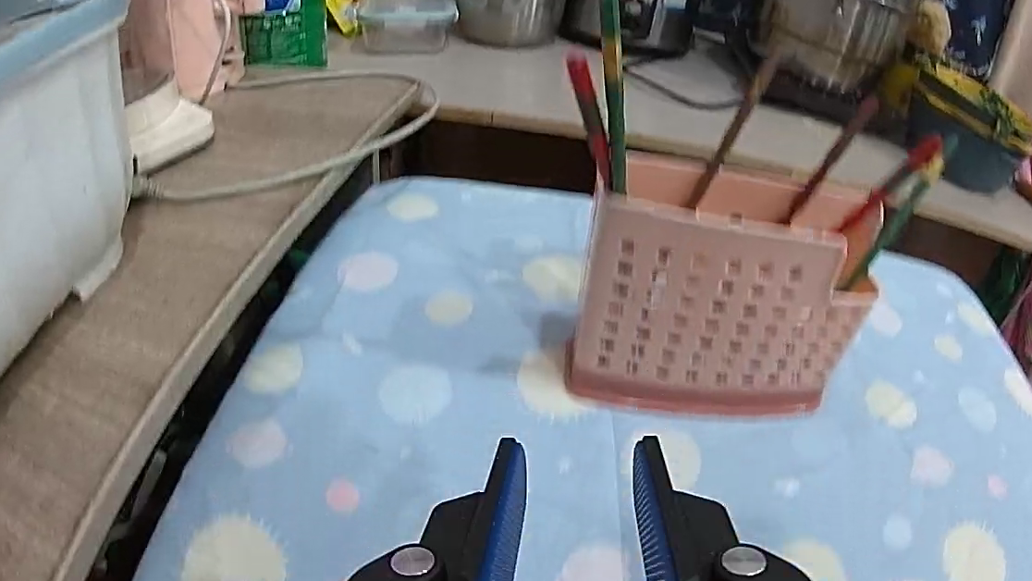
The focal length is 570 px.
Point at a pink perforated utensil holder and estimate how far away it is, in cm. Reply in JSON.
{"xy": [717, 307], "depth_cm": 32.0}
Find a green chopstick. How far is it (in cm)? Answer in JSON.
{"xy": [620, 123], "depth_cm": 25.2}
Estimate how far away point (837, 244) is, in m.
0.29
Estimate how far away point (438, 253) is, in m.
0.47
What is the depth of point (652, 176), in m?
0.33
